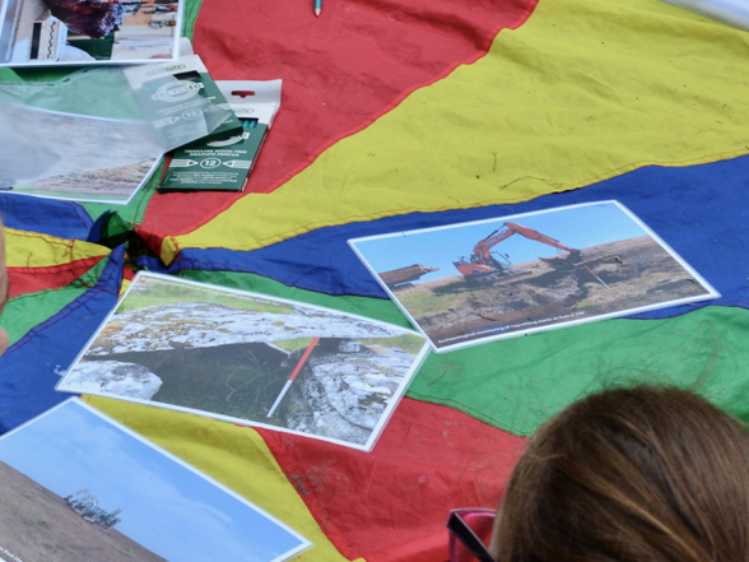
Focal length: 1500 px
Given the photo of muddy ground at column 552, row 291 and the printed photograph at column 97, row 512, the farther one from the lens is the photo of muddy ground.
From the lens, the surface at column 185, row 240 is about 1.56 m away.
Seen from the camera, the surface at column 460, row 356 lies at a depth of 1.43 m.
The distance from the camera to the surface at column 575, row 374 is 1.41 m.
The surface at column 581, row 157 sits 1.68 m from the camera.
